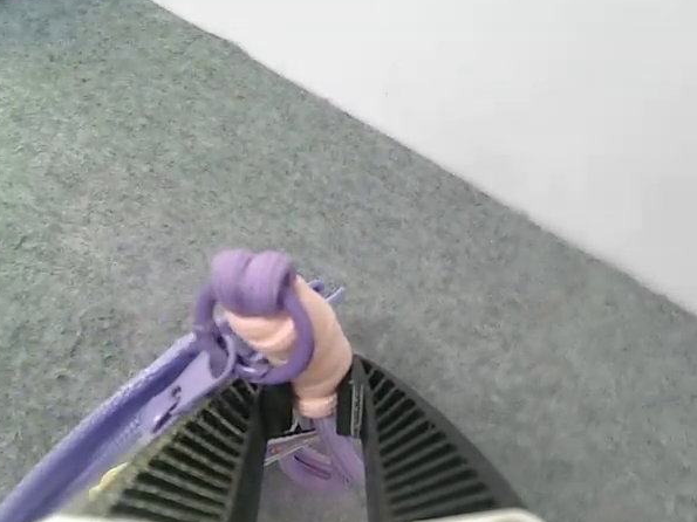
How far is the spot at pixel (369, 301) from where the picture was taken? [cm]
40.2 centimetres.
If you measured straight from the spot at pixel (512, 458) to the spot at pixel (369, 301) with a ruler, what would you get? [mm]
148 millimetres.
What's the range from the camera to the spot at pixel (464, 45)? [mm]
415 millimetres.
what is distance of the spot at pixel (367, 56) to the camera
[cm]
46.2 centimetres.
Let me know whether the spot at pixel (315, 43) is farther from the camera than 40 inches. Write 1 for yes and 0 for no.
0
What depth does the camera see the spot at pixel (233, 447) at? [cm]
9.7 centimetres.
